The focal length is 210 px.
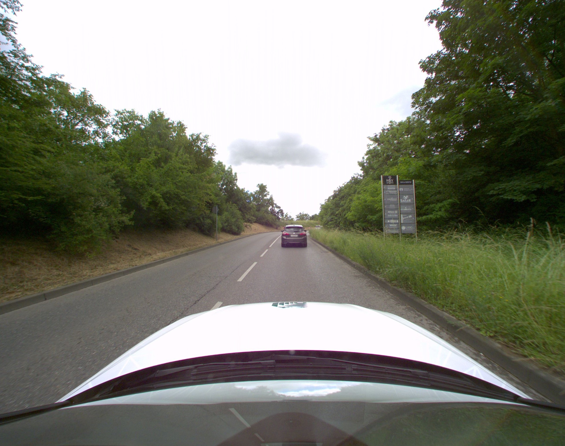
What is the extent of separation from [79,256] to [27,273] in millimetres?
1785

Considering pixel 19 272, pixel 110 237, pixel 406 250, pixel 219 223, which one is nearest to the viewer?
pixel 406 250

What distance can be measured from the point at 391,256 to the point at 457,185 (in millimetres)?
9431

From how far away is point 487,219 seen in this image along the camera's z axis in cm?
1139

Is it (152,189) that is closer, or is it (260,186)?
(152,189)

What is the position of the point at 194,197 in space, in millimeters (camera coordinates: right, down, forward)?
(-5469, -1403, 12521)

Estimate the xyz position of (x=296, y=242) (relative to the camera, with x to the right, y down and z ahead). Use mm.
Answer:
(616, 1339, 13590)

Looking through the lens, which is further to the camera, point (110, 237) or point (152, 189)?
point (152, 189)

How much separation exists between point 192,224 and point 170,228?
2946 mm

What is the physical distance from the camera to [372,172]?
20179 millimetres

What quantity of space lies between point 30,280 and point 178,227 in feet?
36.8

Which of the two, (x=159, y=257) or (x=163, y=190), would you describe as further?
(x=163, y=190)

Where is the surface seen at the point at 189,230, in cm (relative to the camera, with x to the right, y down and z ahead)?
(-807, 68, 1752)

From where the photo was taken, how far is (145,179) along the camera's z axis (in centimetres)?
1068

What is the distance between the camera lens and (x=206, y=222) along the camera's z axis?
716 inches

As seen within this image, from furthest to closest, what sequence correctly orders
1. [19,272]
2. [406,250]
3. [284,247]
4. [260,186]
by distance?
[260,186] → [284,247] → [19,272] → [406,250]

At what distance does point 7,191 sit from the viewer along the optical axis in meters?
5.49

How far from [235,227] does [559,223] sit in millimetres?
24345

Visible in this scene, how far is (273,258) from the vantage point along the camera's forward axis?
949cm

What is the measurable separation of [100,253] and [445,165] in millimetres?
14930

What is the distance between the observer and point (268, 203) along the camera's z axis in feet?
183

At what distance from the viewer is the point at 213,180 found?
24.7 meters

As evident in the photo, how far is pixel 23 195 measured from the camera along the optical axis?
543cm
